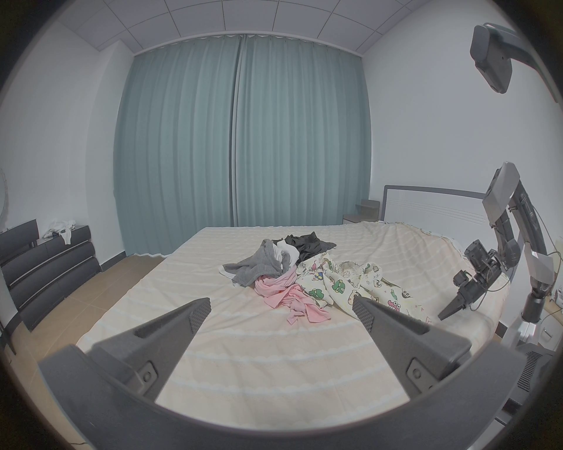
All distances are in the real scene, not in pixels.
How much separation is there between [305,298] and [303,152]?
1.551 meters

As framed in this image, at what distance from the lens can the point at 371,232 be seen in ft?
3.927

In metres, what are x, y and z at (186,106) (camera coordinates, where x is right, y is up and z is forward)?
(-1.040, 1.308, 1.236)

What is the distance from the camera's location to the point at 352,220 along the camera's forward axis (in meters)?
1.790

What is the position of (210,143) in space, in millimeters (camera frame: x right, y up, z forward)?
(-735, 861, 1394)

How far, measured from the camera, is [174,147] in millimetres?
1333

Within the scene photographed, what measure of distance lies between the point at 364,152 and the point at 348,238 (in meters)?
1.366

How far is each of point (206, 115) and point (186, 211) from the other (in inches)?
42.48

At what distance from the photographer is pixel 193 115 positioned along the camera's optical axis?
1282 mm

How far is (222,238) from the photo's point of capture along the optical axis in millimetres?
1085

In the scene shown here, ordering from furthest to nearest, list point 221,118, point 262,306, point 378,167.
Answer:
1. point 378,167
2. point 221,118
3. point 262,306

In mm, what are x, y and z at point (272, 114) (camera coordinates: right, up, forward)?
(-84, 1205, 1429)

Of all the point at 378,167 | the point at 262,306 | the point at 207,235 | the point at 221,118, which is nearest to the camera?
the point at 262,306

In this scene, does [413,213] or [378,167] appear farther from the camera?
[378,167]

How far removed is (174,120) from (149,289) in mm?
1751

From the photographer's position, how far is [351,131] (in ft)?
5.342

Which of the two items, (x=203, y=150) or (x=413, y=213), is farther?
(x=203, y=150)

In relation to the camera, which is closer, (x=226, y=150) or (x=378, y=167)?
(x=226, y=150)

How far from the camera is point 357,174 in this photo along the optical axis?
5.925 feet

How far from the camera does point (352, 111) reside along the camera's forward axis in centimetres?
155.2

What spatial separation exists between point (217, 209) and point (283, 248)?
1.201 meters

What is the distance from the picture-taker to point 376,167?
1.667 meters

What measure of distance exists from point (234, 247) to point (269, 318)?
1.970 ft
